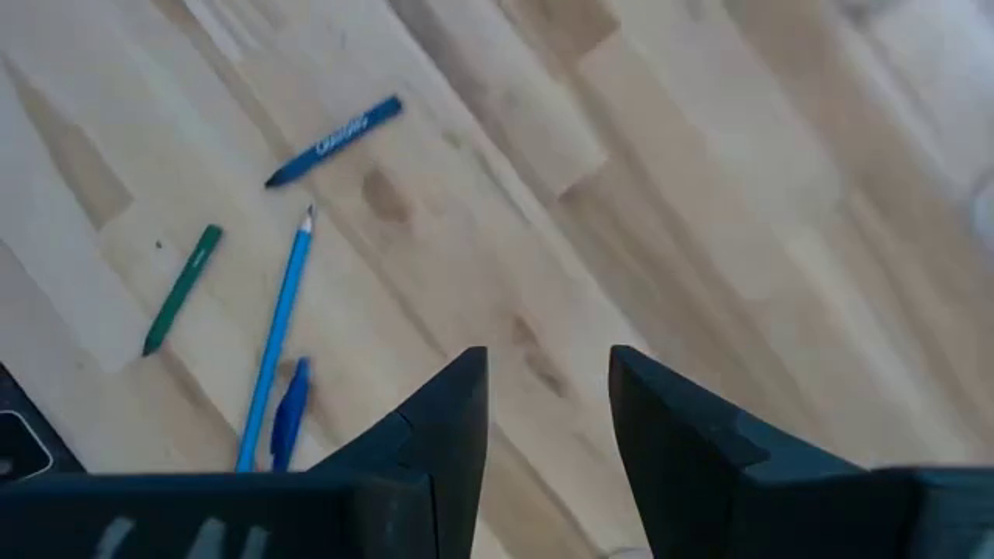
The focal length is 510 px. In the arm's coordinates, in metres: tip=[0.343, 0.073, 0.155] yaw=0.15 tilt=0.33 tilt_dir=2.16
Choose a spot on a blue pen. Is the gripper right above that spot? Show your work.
Blue pen: at (389, 109)
Going straight down, the gripper lands at: (571, 298)
Gap right in the image ≈ -0.097 m
Gap up in the image ≈ 0.101 m
Image right, in the arm's axes = (cos(yaw), sin(yaw)) = (cos(0.15), sin(0.15)) = (0.989, 0.149)
Image up, in the arm's axes = (-sin(yaw), cos(yaw)) = (-0.149, 0.989)
Move = gap right × image right + gap up × image up = -0.097 × (0.989, 0.149) + 0.101 × (-0.149, 0.989) = (-0.111, 0.085) m
Target = tip + move = (0.343, 0.073) + (-0.111, 0.085) = (0.232, 0.158) m
Length of the move = √((-0.111)² + 0.085²) = 0.140 m
Lined up (within 0.02 m)? 0.140 ≥ 0.02, so no
